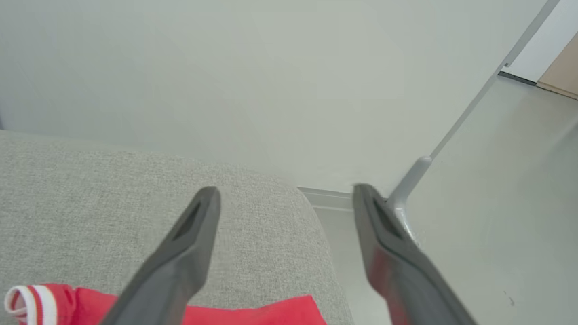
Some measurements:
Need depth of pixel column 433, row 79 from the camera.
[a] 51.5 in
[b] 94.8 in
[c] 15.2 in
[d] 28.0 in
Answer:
d
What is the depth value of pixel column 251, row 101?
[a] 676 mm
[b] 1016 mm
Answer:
a
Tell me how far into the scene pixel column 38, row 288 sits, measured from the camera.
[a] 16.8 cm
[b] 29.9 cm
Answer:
a
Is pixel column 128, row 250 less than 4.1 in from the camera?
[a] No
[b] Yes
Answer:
a
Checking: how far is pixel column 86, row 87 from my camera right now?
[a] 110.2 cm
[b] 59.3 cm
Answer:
b
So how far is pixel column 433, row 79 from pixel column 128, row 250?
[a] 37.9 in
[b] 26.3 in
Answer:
b
